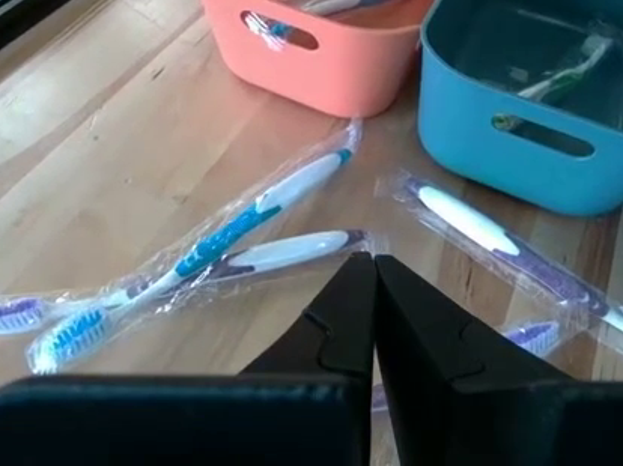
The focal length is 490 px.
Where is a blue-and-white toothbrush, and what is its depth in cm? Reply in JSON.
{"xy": [79, 335], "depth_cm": 21.5}
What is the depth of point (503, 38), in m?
0.364
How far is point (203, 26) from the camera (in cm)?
36.5
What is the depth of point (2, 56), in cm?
33.8
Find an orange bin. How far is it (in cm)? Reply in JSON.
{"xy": [336, 69], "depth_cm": 27.4}
